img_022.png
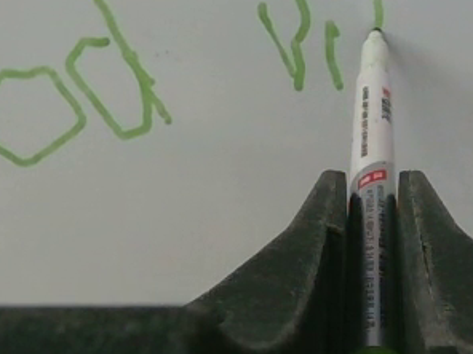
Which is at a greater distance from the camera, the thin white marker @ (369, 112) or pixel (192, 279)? pixel (192, 279)
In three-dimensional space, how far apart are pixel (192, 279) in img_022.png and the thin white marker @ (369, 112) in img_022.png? 0.127 m
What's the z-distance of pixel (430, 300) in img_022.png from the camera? 0.079 m
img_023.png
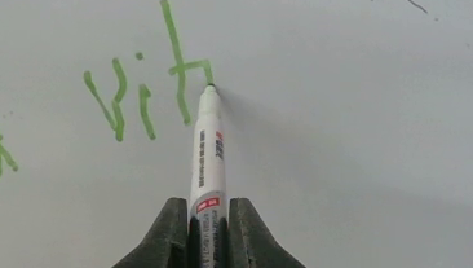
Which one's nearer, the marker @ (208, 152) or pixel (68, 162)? the marker @ (208, 152)
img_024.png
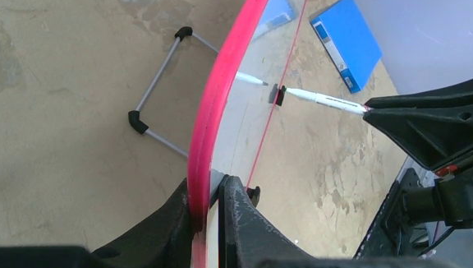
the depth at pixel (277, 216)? 0.460 m
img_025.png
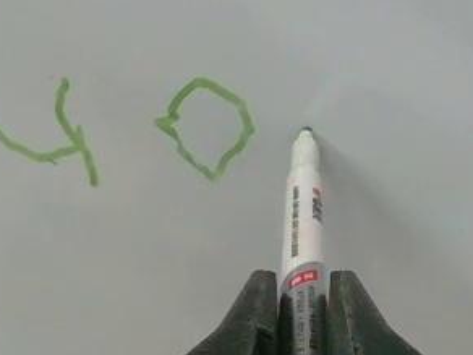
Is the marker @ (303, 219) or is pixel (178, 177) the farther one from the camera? pixel (178, 177)
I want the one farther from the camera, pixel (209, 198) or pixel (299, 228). pixel (209, 198)
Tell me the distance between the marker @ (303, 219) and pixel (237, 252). 0.075 m
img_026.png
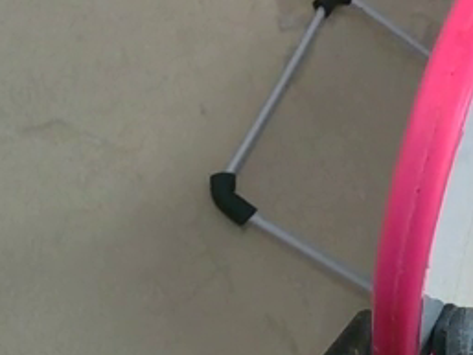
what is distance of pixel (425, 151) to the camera 0.099 m
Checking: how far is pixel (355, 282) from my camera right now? 0.385 m
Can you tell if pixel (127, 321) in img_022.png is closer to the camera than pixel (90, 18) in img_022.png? yep
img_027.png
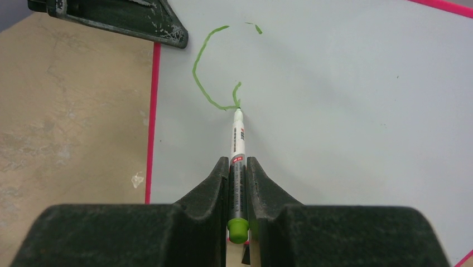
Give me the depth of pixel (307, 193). 0.269 m
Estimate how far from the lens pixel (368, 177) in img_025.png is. 0.225 m
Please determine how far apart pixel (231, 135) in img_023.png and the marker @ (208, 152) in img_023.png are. 0.058 m
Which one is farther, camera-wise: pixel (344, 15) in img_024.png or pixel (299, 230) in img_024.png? pixel (344, 15) in img_024.png
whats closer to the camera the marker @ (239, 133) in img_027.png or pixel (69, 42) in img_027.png the marker @ (239, 133) in img_027.png
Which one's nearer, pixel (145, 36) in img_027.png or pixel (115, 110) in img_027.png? pixel (145, 36) in img_027.png
